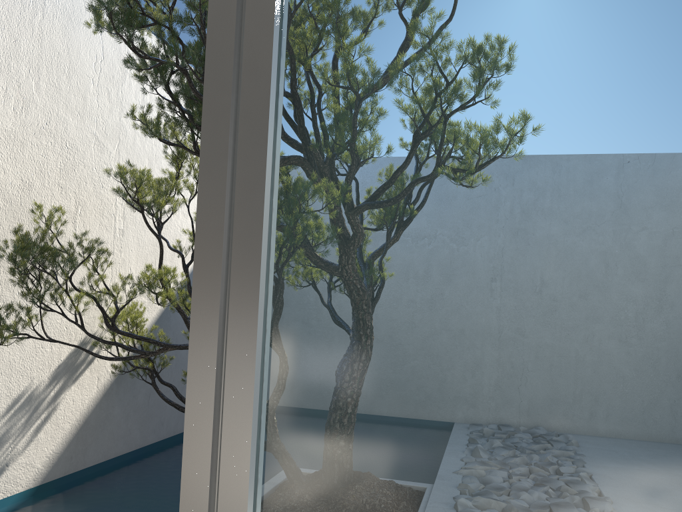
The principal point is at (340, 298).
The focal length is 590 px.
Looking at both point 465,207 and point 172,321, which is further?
point 172,321

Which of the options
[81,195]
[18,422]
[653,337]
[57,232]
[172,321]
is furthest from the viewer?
[172,321]

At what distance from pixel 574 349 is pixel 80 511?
337cm

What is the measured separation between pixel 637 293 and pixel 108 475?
13.2 feet

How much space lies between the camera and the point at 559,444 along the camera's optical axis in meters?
0.30

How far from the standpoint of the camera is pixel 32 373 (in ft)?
10.7

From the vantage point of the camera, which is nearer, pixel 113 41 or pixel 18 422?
pixel 18 422

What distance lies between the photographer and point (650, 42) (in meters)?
0.30

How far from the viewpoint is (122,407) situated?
4.09m

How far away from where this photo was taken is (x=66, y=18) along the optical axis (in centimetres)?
340

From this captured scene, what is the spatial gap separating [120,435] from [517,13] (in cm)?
425

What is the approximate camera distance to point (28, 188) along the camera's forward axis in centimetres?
318

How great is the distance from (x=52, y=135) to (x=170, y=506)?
218 cm

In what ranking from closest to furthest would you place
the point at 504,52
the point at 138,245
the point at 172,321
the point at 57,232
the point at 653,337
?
the point at 653,337 → the point at 504,52 → the point at 57,232 → the point at 138,245 → the point at 172,321

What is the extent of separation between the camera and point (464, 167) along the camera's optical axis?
318 mm

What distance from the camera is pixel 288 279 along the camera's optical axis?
1.12ft

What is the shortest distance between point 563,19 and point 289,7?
0.15 m

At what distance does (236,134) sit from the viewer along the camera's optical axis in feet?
1.12

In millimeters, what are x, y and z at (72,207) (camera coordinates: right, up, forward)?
(-1604, 547, 3515)

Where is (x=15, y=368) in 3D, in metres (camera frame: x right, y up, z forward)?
(-1.74, -0.37, 3.15)

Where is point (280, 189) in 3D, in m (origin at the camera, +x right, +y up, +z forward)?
(-0.04, 0.06, 0.34)

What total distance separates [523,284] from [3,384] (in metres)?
3.36

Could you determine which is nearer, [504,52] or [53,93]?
[504,52]
